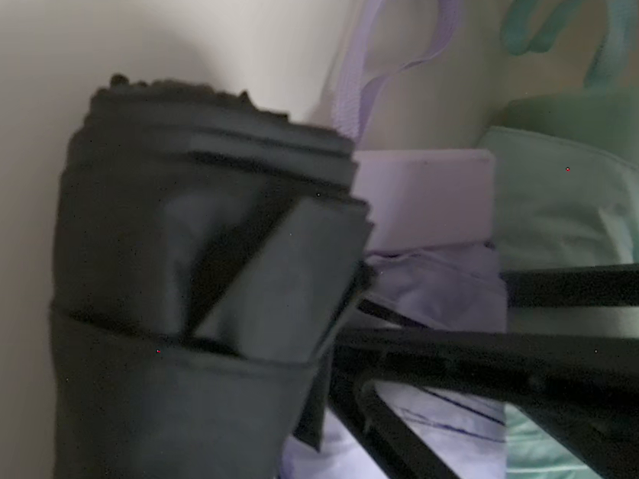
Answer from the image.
### More than 7 in between the camera and point (350, 387)?
A: Yes
B: No
B

### What distance is the mint umbrella at (567, 197) from the camera at?
A: 12 in
B: 7 in
C: 4 in
B

### what depth is point (547, 250) at
A: 19 in
B: 7 in
C: 11 in
D: 4 in
B

### Who is nearer to the camera, point (44, 30) or point (414, 287)?
A: point (44, 30)
B: point (414, 287)
A

### Tell me the distance from the viewpoint to point (530, 206).
A: 31 in
B: 3 in
C: 15 in
D: 7 in
D

### distance camera point (194, 3)
A: 5 in
B: 2 in
C: 8 in
D: 4 in
D

### I'm wondering how far the mint umbrella at (567, 197) is from point (44, 30).
A: 6 in
B: 11 in
C: 3 in
D: 19 in
A

